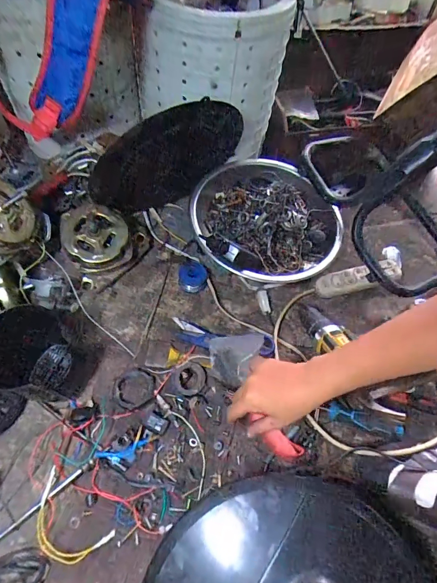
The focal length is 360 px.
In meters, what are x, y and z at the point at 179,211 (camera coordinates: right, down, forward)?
(-0.084, -0.171, 0.775)

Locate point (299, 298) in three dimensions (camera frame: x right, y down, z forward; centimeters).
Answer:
(15.4, 1.2, 68.7)

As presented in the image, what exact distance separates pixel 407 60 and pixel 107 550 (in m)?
1.055

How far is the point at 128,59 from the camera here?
2.078ft

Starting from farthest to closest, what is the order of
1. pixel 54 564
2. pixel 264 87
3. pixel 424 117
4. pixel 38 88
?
pixel 424 117 > pixel 264 87 > pixel 38 88 > pixel 54 564

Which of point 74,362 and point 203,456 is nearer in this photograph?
point 203,456

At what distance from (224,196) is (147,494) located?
1.831ft

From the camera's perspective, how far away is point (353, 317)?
69.6 cm

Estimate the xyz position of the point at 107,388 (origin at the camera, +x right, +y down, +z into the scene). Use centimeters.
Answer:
(-17.9, 15.5, 57.9)

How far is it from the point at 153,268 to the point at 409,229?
575mm

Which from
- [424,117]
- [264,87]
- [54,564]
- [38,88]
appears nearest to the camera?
[54,564]

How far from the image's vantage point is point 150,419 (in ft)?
1.789

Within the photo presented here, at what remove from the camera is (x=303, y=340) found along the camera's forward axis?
65.0cm

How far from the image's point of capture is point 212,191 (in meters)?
0.749

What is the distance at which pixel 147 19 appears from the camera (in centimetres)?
56.3

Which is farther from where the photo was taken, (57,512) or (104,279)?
(104,279)

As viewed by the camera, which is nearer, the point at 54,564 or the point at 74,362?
the point at 54,564

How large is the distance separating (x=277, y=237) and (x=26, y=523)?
1.934 ft

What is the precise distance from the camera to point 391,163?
79.7 cm

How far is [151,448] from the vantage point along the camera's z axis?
529 millimetres

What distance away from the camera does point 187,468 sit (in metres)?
0.516

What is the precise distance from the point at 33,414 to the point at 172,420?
0.714 feet

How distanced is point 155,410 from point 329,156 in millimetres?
637
